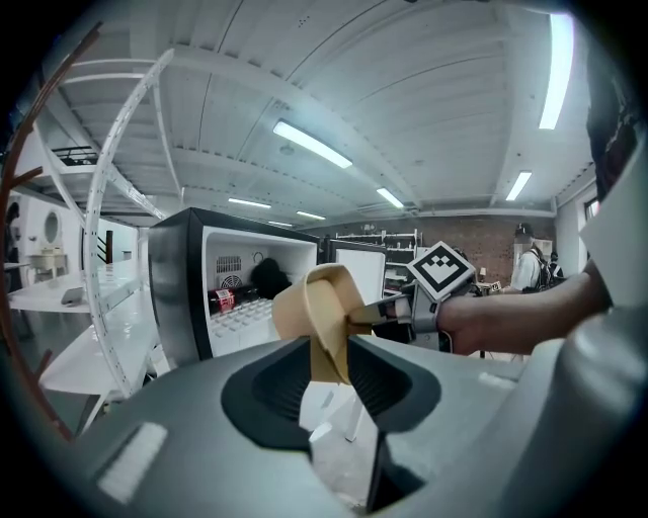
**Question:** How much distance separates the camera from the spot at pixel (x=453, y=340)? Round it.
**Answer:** 14cm or so.

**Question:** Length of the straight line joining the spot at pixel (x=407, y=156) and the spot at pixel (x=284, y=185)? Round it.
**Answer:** Around 277cm, point to point.

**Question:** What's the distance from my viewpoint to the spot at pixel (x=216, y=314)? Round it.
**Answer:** Roughly 32cm from the viewpoint.

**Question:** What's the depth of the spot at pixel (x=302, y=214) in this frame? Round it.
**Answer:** I'd estimate 482cm.

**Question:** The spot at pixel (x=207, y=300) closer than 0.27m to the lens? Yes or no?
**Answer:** Yes.

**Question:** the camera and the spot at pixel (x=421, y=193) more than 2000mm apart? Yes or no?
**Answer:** Yes.

